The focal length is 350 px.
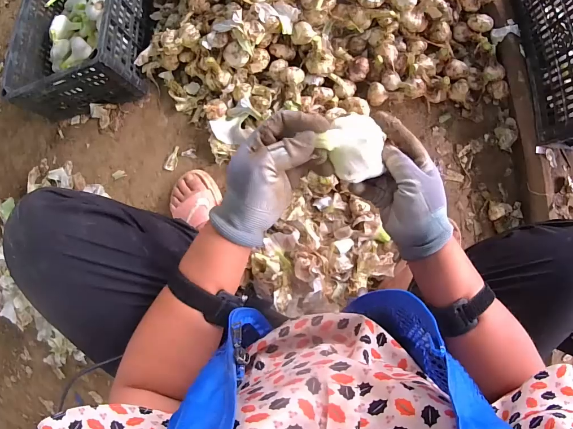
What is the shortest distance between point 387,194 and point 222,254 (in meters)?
0.189

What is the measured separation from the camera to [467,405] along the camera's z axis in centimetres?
19.4

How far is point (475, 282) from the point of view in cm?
32.1

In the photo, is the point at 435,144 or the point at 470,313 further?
the point at 435,144

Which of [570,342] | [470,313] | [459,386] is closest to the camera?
[459,386]

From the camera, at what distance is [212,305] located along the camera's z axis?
32.9 cm

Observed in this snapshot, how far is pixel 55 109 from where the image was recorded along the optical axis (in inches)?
28.08

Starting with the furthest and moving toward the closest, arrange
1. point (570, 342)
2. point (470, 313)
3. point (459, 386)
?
point (570, 342), point (470, 313), point (459, 386)

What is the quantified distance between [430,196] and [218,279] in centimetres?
22.3

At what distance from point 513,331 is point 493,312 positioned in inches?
1.28

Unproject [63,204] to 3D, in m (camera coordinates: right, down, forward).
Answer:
(-0.243, -0.013, 0.321)

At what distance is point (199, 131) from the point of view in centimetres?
73.4

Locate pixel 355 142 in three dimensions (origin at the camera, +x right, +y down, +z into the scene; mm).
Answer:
(63, -67, 311)

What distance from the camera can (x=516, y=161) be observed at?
2.426ft

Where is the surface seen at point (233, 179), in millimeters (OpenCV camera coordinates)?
(-49, -33, 316)

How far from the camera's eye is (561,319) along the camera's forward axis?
0.985ft

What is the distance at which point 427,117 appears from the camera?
72.4 centimetres

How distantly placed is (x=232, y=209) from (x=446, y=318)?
9.42 inches

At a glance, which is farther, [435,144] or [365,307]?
[435,144]

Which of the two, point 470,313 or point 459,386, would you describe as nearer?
point 459,386

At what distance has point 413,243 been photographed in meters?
0.337

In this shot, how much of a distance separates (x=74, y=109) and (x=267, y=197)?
0.713 metres

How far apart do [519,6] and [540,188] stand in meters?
0.462
